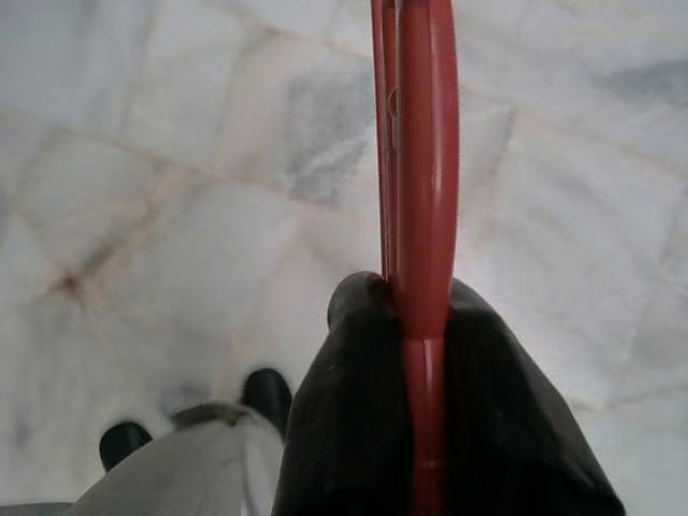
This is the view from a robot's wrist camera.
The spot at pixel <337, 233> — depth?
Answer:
Looks like 63.4 cm.
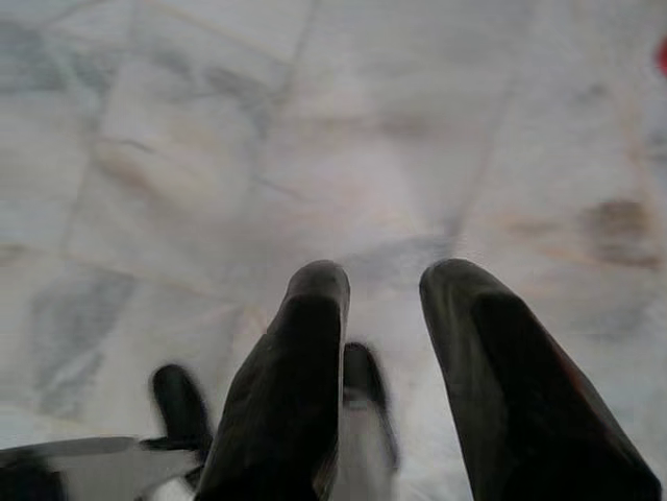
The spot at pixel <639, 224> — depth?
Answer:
Looks like 57.2 cm.
